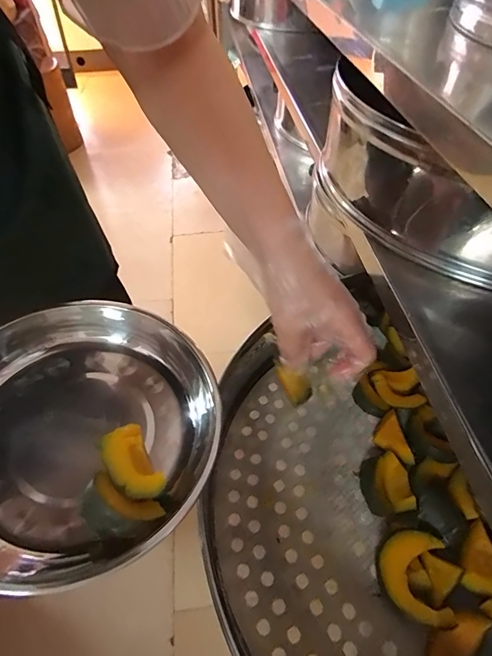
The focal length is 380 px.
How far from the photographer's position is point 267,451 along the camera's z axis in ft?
1.469

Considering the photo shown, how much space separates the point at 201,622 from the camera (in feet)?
2.336

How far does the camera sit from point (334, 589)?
358 mm

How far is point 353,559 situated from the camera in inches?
14.68

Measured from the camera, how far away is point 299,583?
0.361 meters

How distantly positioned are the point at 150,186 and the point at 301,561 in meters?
1.868

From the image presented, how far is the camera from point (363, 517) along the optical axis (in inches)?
15.59

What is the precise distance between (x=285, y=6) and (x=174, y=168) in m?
0.954

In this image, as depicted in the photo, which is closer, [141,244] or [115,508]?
[115,508]

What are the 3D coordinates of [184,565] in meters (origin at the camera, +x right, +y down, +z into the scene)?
(-0.123, 0.475, 0.767)

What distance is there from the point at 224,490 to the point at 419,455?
21.6 cm

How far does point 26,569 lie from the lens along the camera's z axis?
25.2 cm

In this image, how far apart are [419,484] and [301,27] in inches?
46.90

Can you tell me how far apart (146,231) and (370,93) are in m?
1.229

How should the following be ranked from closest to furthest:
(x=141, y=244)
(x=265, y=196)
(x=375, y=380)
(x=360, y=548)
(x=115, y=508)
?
1. (x=115, y=508)
2. (x=265, y=196)
3. (x=360, y=548)
4. (x=375, y=380)
5. (x=141, y=244)

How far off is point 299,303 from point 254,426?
217mm

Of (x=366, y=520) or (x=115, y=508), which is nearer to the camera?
(x=115, y=508)

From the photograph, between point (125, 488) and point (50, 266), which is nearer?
point (125, 488)

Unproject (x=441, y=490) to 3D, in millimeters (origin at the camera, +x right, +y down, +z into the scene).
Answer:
(198, 165, 389)

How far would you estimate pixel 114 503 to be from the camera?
11.05 inches

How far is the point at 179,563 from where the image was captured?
2.523 ft

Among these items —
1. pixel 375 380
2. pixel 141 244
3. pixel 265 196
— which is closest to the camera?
pixel 265 196

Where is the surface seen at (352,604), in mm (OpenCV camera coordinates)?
(97, 252, 350)
